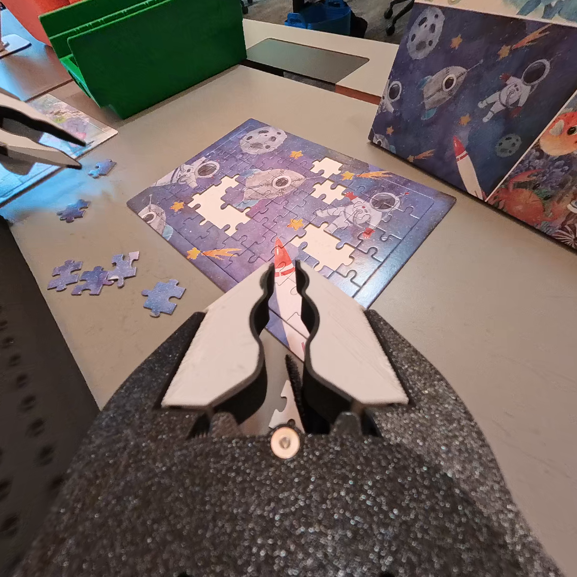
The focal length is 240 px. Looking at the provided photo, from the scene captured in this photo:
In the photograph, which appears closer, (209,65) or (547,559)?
(547,559)

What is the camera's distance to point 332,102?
352 mm

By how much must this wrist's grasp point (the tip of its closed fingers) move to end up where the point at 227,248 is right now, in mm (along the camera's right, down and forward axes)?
(-59, -24, 89)

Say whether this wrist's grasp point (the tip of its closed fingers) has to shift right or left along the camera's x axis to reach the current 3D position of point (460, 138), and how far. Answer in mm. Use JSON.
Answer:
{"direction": "right", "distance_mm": 159}

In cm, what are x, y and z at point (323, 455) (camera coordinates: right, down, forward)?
(0.7, 3.4, 4.9)

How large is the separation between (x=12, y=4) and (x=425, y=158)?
3.294 feet

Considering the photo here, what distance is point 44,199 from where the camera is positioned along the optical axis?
324 millimetres

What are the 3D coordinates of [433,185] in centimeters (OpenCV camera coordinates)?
(15.0, -10.6, 25.0)

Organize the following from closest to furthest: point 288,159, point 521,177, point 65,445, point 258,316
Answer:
1. point 258,316
2. point 65,445
3. point 521,177
4. point 288,159

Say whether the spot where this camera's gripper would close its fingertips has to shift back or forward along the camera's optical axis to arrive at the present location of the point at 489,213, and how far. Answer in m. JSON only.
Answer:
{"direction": "forward", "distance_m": 0.070}

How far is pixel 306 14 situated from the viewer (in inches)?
68.25

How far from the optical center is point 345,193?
0.845 feet

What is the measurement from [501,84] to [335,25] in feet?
7.507

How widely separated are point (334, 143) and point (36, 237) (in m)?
0.377

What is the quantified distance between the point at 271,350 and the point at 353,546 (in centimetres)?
15.0

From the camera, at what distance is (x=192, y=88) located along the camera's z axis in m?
0.434

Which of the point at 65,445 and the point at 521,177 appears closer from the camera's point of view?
the point at 65,445

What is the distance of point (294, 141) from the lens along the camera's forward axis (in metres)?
0.316

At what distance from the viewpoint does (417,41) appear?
8.64 inches

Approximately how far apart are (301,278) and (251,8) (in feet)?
14.315

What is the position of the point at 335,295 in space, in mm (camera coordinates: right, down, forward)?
(20, 3, 103)

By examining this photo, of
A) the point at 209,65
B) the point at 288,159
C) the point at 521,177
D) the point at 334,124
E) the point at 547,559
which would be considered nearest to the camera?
the point at 547,559

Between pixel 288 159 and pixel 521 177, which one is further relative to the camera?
pixel 288 159

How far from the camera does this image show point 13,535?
0.131 meters

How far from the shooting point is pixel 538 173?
7.56 inches

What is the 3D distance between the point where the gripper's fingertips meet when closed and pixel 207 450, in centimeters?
11.4

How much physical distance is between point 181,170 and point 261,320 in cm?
30.0
